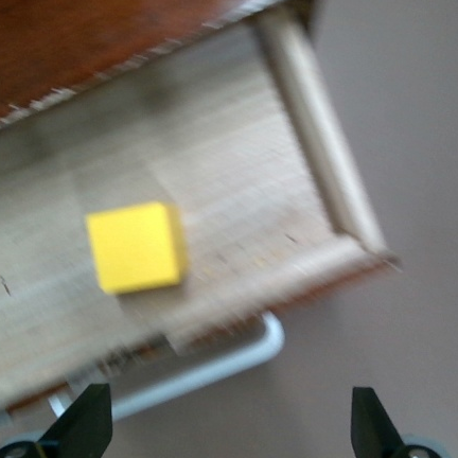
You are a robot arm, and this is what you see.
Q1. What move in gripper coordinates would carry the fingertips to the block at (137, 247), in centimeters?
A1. left: 6.5cm, up: 4.9cm and forward: 9.5cm

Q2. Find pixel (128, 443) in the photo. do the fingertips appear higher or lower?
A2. higher

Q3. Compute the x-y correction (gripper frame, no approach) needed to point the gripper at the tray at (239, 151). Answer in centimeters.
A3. left: 0.5cm and up: 11.3cm

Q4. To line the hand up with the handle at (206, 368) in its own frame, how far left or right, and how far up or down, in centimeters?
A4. left: 2.6cm and down: 3.5cm

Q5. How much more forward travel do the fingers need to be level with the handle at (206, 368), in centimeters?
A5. 11.1cm

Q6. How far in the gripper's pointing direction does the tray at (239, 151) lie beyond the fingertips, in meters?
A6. 0.145m

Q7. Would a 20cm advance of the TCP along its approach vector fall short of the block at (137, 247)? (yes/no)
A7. no

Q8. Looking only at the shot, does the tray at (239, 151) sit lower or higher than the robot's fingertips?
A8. higher

